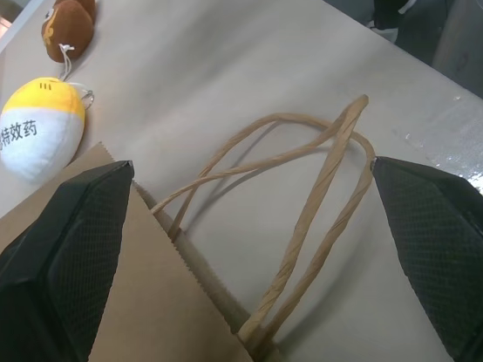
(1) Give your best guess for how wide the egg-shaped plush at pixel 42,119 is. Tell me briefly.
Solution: It's about 6.2 centimeters across.
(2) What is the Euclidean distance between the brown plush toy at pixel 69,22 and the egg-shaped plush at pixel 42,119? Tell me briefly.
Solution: It's about 14.0 centimeters.
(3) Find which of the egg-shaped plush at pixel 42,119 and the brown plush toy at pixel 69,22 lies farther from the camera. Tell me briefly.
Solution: The brown plush toy lies farther out.
